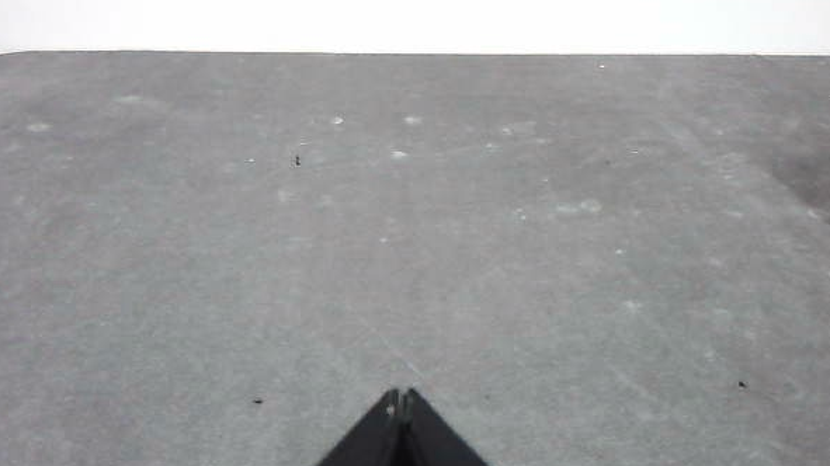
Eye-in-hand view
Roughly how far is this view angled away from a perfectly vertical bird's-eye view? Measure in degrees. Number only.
59
